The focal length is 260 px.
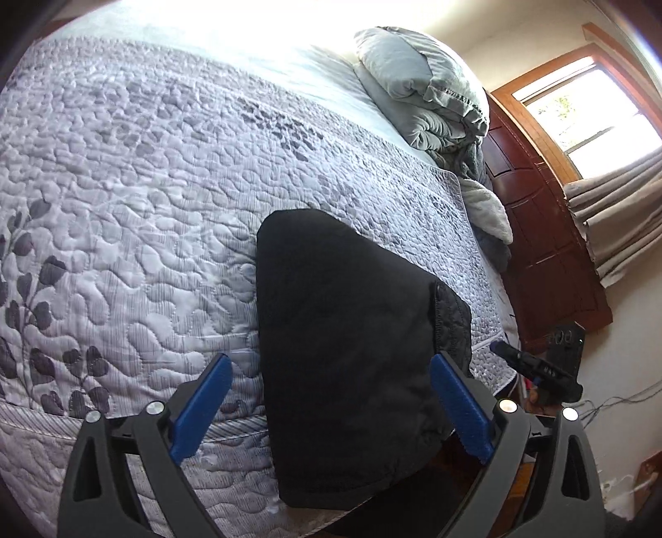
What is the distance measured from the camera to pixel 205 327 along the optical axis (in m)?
0.184

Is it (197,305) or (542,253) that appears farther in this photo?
(542,253)

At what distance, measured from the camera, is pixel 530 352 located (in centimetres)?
94.5

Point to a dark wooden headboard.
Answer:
(550,231)

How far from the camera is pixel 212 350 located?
182 mm

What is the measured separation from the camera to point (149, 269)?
167mm

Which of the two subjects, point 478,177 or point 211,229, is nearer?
point 211,229

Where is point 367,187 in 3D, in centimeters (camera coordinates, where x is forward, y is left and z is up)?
(47.4, -7.2, 18.5)

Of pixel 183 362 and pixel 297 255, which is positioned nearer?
pixel 183 362

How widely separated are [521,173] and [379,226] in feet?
4.364

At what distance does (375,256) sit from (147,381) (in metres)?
0.219

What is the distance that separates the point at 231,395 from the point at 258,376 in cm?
3.1

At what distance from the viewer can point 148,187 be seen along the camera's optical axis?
18.8cm

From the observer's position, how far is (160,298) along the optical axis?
0.166 metres

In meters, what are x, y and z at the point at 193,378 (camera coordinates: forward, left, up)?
(0.163, 0.104, -0.074)

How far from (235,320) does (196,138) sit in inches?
9.31

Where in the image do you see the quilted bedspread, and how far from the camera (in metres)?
(124, 186), 0.168 metres

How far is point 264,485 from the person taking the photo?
15.9cm

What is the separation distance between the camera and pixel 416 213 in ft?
1.934
